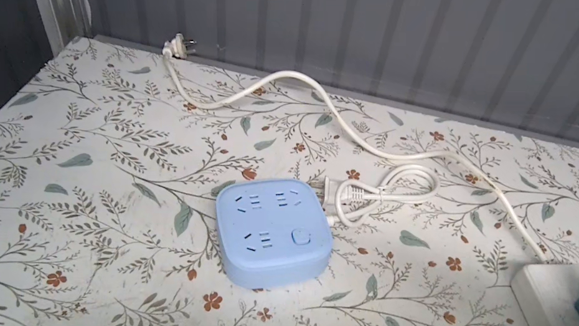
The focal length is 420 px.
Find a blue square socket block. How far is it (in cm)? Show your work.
Pixel: (275, 232)
Opposite edges: (220, 240), (328, 225)
Span in pixels = sqrt((328 - 220)**2 + (240 - 225)**2) = 109 px
Physical span ~ 9.8 cm
Depth = focal length * physical span / span in pixels = 420 * 9.8 / 109 = 37.8 cm
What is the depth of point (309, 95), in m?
0.56
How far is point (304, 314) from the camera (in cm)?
36.0
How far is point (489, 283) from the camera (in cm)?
41.0
